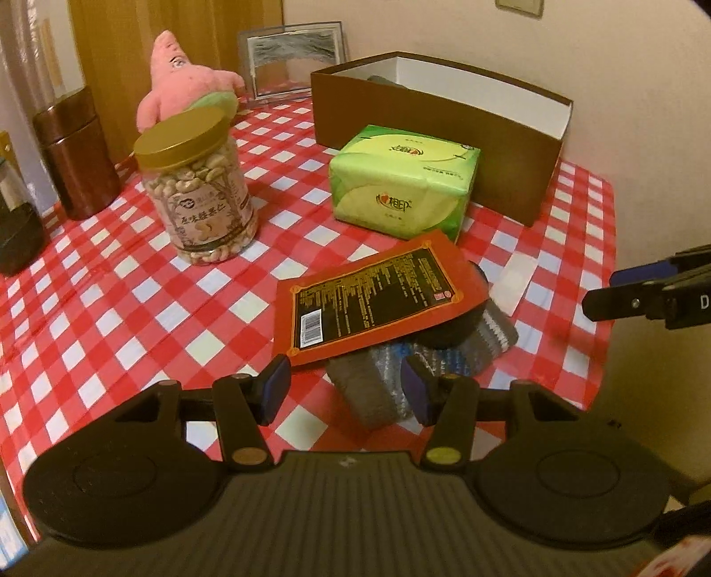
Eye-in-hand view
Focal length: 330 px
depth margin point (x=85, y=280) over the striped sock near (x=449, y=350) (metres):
0.07
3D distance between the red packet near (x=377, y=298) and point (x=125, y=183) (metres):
0.47
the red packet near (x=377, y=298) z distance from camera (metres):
0.25
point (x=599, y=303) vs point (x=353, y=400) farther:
point (x=353, y=400)
